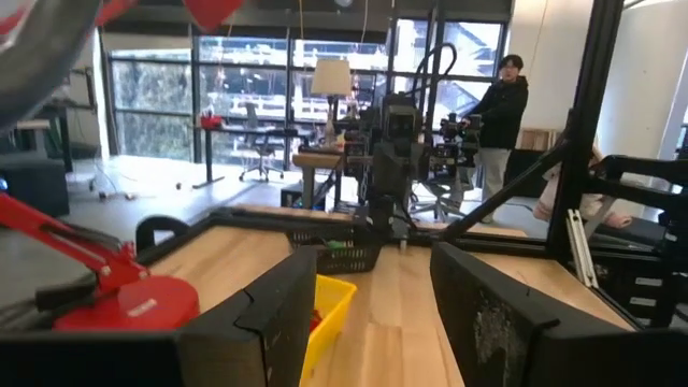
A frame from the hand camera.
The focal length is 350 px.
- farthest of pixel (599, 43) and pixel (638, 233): Pixel (638, 233).
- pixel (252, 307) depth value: 0.07 m.
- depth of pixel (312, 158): 2.11 m.
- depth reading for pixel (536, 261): 0.69 m.
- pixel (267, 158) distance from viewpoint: 4.53 m.
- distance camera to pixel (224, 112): 4.45 m.
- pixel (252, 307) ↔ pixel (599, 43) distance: 0.76 m.
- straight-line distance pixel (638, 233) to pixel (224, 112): 4.27 m.
